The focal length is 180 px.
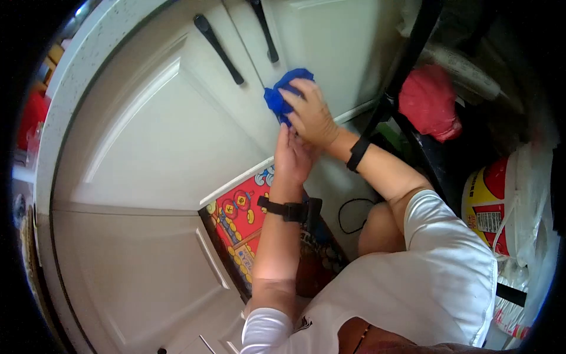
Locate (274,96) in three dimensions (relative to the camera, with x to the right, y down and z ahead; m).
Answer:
(-0.026, -0.167, 0.295)

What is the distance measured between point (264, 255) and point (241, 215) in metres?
0.48

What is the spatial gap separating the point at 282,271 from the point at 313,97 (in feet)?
1.08

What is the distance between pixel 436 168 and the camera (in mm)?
264

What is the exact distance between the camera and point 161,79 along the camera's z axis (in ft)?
0.50

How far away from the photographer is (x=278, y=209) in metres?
0.35

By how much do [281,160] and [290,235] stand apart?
0.15 m

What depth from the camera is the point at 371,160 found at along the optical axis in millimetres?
320

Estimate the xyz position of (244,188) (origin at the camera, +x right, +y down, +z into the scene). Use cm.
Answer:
(-19.6, -0.7, 79.4)

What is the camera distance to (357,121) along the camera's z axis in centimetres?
66.7

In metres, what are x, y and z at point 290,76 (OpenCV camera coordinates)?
(0.004, -0.202, 0.277)

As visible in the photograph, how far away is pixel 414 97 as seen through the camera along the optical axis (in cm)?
22.1

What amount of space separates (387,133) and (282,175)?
36.7cm

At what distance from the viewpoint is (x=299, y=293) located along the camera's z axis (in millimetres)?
688

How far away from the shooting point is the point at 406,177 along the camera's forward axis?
0.29 meters

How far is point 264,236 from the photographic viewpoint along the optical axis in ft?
1.13
